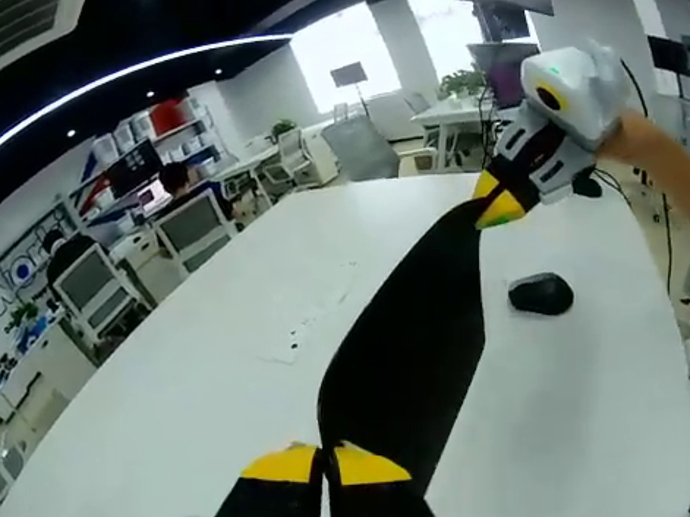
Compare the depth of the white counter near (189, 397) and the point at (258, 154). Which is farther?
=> point at (258, 154)
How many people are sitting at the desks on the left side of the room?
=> There are two people sitting there.
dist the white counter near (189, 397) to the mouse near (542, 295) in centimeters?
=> 57.2
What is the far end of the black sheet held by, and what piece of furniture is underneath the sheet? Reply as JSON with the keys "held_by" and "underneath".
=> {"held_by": "a gripper with yellow and black tips", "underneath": "a white table"}
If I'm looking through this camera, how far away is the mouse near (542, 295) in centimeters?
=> 35.2
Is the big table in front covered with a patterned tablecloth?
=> No, its white top is bare apart from a few items.
